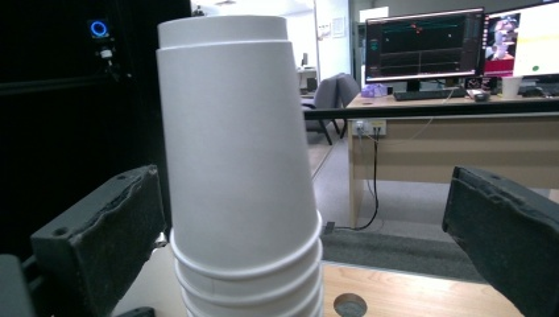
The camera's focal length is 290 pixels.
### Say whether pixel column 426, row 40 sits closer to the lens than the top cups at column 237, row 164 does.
no

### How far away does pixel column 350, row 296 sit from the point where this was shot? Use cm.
Pixel column 350, row 296 sits about 45.4 centimeters away.

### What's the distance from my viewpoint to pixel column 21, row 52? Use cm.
I'd estimate 102.4 centimeters.

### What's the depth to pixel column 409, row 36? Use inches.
Looks like 63.4 inches.

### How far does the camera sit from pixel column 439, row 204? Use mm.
Roughly 1943 millimeters from the viewpoint.

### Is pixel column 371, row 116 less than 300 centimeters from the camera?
yes

